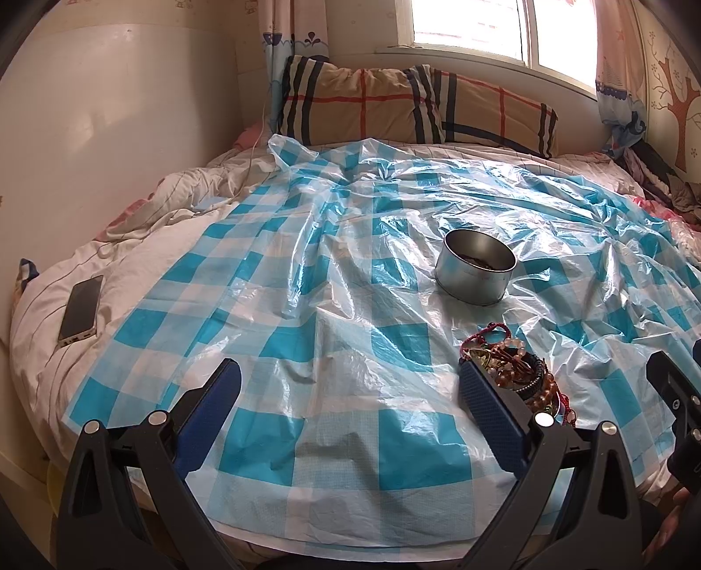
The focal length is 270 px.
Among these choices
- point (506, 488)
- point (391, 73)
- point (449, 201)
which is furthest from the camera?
point (391, 73)

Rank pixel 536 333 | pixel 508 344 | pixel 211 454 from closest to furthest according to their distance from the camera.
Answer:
pixel 211 454
pixel 508 344
pixel 536 333

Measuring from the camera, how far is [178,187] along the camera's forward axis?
20.89 inches

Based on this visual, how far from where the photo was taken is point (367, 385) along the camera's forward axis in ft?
0.602

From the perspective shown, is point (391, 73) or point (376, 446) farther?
point (391, 73)

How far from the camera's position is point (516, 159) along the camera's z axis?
73.9cm

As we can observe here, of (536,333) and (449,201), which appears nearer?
(536,333)

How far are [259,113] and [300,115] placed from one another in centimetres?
35.6

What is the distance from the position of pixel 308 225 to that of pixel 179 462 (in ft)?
1.350

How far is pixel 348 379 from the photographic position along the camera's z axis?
192 millimetres

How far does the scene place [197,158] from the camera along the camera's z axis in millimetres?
837

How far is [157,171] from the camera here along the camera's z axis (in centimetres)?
65.5

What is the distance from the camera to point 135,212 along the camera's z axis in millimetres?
428

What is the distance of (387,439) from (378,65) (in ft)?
4.147

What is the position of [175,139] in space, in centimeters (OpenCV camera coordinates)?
(-60.5, -50.6, 69.7)

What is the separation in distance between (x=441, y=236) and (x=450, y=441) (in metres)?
0.319

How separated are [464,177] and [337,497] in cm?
71.6

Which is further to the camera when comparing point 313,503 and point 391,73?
point 391,73

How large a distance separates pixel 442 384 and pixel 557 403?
10.7 centimetres

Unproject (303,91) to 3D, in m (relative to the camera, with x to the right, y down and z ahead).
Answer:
(-0.177, -0.734, 0.830)

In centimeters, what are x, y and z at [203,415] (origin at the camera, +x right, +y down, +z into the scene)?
(-4.5, 4.0, 6.8)

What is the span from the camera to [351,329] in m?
0.256

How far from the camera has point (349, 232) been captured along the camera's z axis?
411mm
